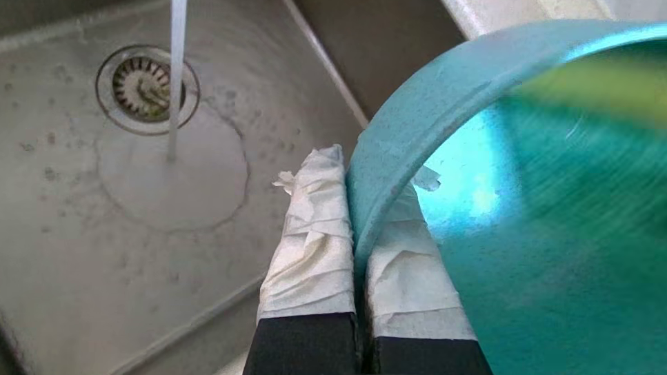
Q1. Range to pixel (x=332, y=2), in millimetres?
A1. 582mm

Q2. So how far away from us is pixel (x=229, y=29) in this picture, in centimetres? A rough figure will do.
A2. 59cm

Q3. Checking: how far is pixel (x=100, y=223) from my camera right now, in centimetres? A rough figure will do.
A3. 46cm

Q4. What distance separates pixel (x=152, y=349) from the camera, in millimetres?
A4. 441mm

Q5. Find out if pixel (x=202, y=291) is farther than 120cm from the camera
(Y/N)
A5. N

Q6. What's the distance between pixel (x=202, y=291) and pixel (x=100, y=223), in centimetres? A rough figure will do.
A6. 13cm

